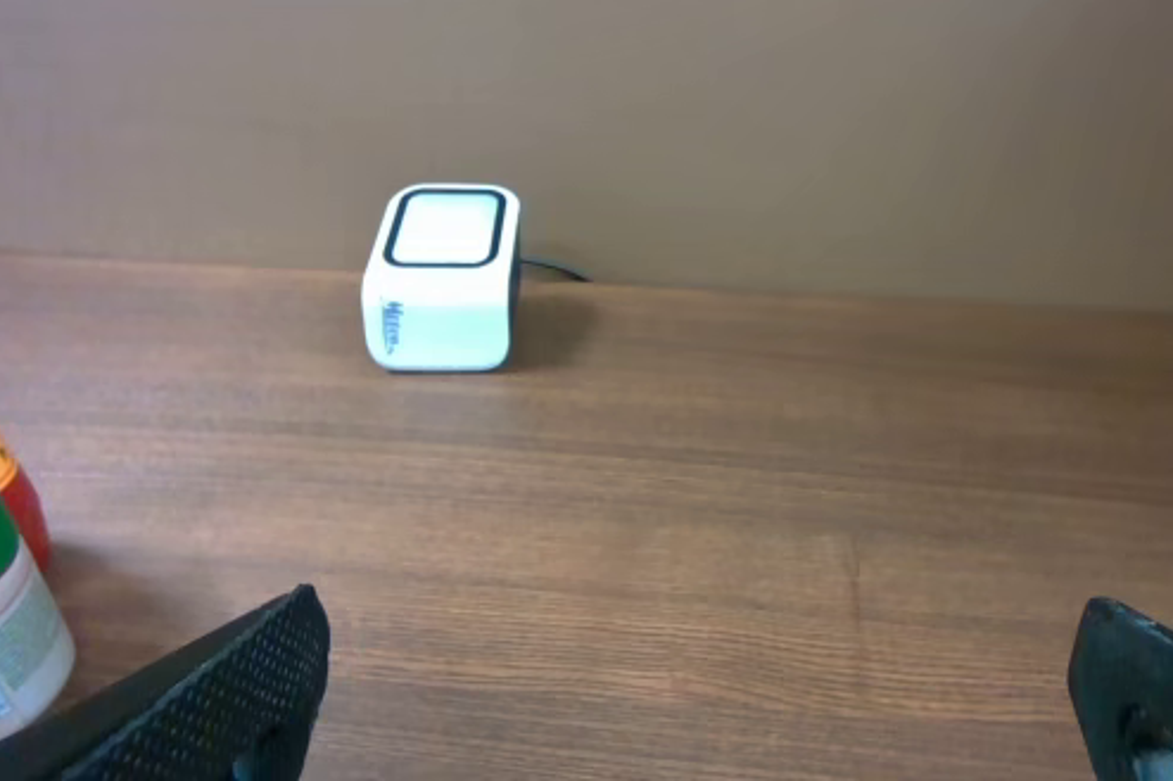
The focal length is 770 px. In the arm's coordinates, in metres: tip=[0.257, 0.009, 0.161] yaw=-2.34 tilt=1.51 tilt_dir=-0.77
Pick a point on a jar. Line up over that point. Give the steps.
Jar: at (8, 630)
Going straight down, the gripper lands: below the image
Offset right in the image: about -0.208 m
Offset up in the image: about 0.099 m
Image right, in the arm's axes = (cos(yaw), sin(yaw)) = (cos(-2.34), sin(-2.34)) = (-0.696, -0.718)
Image up, in the arm's axes = (-sin(yaw), cos(yaw)) = (0.718, -0.696)
Move = offset right * image right + offset up * image up = -0.208 * (-0.696, -0.718) + 0.099 * (0.718, -0.696) = (0.216, 0.080) m
Target = tip + move = (0.257, 0.009) + (0.216, 0.080) = (0.473, 0.089) m
Length of the move = sqrt(0.216^2 + 0.080^2) = 0.230 m
Lined up to begin with (within 0.02 m)? 0.230 >= 0.02, so no
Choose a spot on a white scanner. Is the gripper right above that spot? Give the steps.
White scanner: at (440, 271)
Going straight down, the gripper lands: below the image
Offset right in the image: about -0.159 m
Offset up in the image: about 0.377 m
Image right, in the arm's axes = (cos(yaw), sin(yaw)) = (cos(-2.34), sin(-2.34)) = (-0.696, -0.718)
Image up, in the arm's axes = (-sin(yaw), cos(yaw)) = (0.718, -0.696)
Move = offset right * image right + offset up * image up = -0.159 * (-0.696, -0.718) + 0.377 * (0.718, -0.696) = (0.381, -0.148) m
Target = tip + move = (0.257, 0.009) + (0.381, -0.148) = (0.638, -0.139) m
Length of the move = sqrt(0.381^2 + (-0.148)^2) = 0.409 m
Lined up (within 0.02 m)? 0.409 >= 0.02, so no
